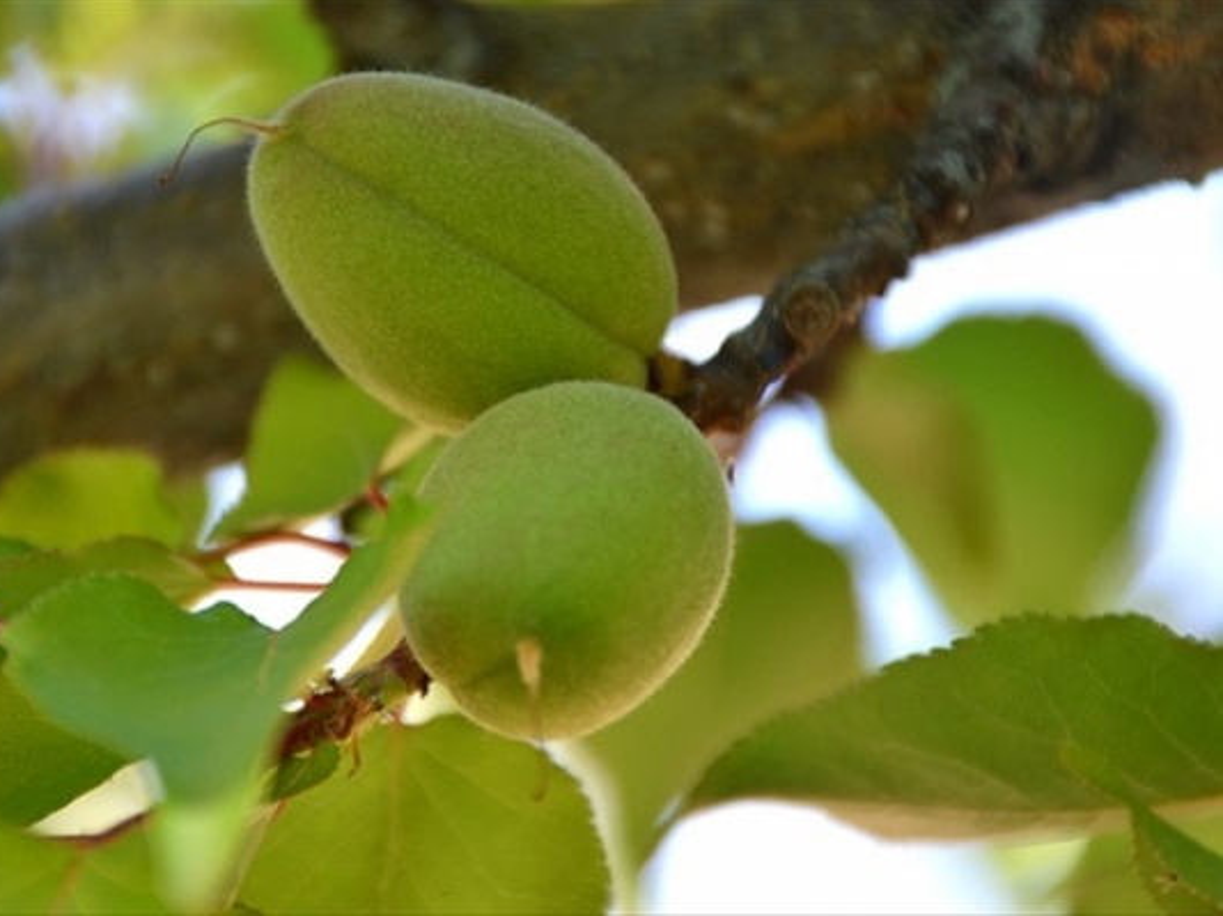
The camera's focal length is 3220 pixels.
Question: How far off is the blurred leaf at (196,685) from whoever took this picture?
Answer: Depth: 24.2 centimeters.

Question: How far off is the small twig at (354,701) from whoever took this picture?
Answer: Depth: 27.3 centimeters.

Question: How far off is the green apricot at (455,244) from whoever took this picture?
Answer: Depth: 28.3 centimeters.

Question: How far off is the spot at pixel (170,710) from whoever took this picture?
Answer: Depth: 23.8 centimeters.

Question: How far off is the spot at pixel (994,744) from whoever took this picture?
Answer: Depth: 29.4 centimeters.

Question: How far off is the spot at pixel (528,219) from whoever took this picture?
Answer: Depth: 28.4 centimeters.

